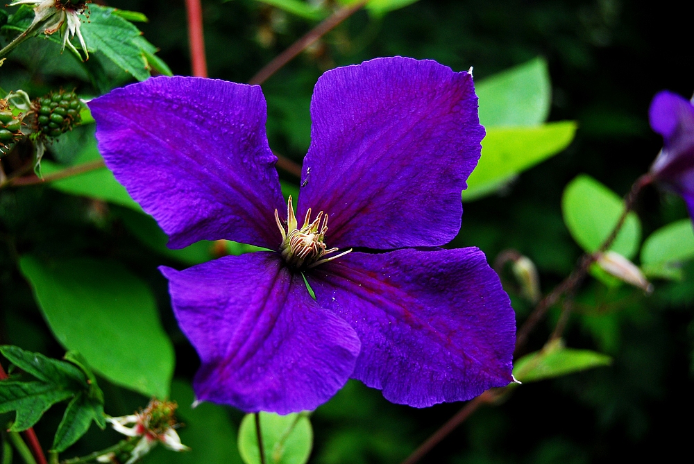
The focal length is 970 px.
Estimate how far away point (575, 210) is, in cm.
37.6
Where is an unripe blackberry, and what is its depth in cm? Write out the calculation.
Position in the image: (57, 113)
Edges: (36, 130), (76, 97)
Size in pixels = √((76 - 36)² + (130 - 97)²) = 52 px
Real size ≈ 1.2 cm
Distance from the camera = focal length × real size / size in pixels = 970 × 1.2 / 52 = 22.4 cm
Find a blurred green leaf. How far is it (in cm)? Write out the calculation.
Position in the image: (105, 320)
Edges: (24, 256), (168, 381)
Size in pixels = √((168 - 24)² + (381 - 256)²) = 191 px
Real size ≈ 5.4 cm
Distance from the camera = focal length × real size / size in pixels = 970 × 5.4 / 191 = 27.4 cm
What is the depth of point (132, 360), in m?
0.271
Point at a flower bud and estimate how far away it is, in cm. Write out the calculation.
Position in the image: (623, 270)
Edges: (599, 254), (652, 288)
Size in pixels = √((652 - 599)² + (288 - 254)²) = 63 px
Real size ≈ 2.2 cm
Distance from the camera = focal length × real size / size in pixels = 970 × 2.2 / 63 = 33.9 cm
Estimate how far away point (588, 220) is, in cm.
37.5
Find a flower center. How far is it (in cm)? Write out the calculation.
Position in the image: (305, 241)
Edges: (276, 209), (321, 263)
Size in pixels = √((321 - 276)² + (263 - 209)²) = 70 px
Real size ≈ 1.7 cm
Distance from the camera = focal length × real size / size in pixels = 970 × 1.7 / 70 = 23.6 cm
